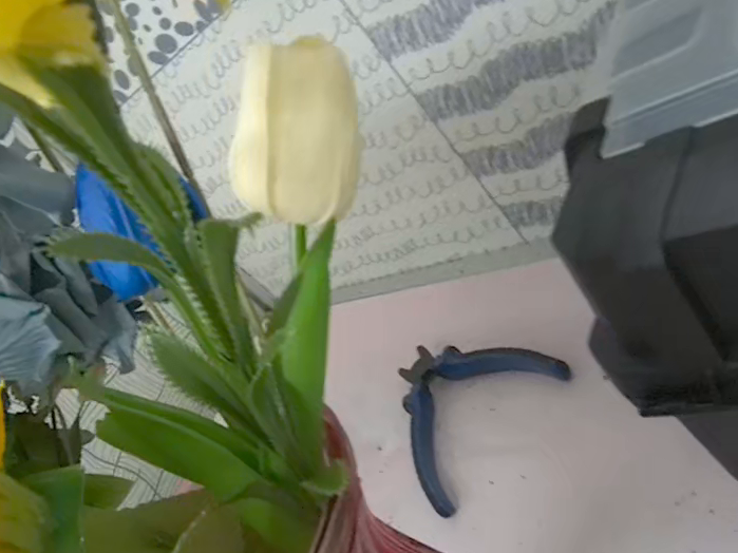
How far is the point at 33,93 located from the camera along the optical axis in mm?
117

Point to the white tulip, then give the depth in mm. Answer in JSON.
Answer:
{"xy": [297, 126], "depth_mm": 172}

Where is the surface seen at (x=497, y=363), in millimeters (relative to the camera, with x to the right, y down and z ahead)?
(89, 59, 496)

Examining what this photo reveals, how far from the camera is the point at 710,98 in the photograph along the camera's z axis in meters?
0.240

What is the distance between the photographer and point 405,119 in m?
0.560

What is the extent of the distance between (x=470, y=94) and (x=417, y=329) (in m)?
0.187

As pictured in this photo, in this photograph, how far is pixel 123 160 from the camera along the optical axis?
5.16 inches

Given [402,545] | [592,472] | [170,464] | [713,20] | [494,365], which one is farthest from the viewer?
[494,365]

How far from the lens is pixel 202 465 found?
0.209 meters

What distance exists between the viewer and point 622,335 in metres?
0.277

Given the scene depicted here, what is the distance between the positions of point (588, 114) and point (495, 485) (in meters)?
0.243

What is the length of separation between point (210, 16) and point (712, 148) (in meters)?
0.432

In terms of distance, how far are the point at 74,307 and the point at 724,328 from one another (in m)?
0.234

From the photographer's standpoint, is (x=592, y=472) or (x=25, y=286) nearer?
(x=25, y=286)

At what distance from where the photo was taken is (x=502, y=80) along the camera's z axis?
497 mm

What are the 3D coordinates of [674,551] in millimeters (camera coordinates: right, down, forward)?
(150, 127, 339)

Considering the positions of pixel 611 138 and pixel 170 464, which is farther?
pixel 611 138

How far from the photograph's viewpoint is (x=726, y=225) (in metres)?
0.223
